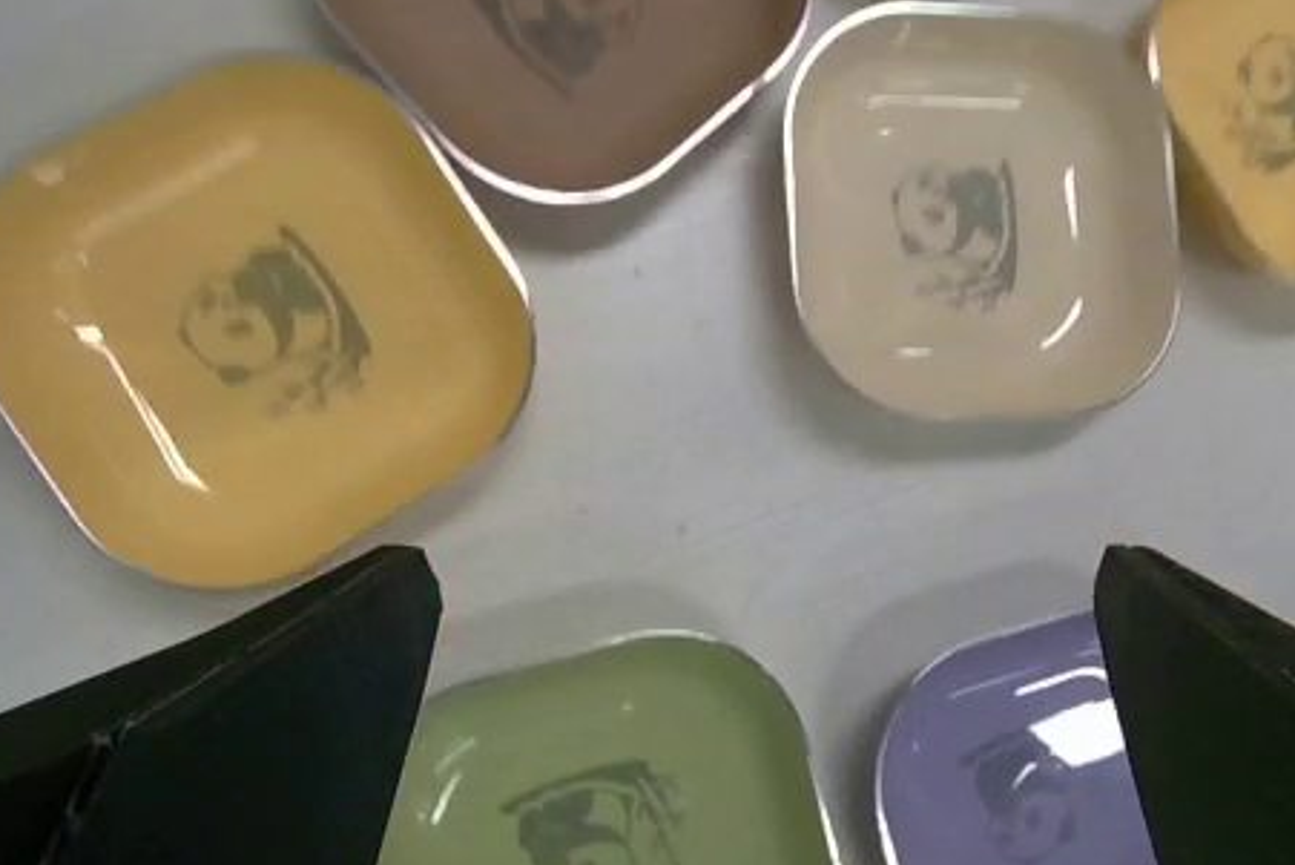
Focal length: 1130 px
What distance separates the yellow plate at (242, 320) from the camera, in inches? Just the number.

14.1

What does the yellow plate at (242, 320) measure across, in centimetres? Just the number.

14.3

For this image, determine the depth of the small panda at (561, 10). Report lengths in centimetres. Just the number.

38.5

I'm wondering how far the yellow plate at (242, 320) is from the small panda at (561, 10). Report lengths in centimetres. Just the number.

14.9

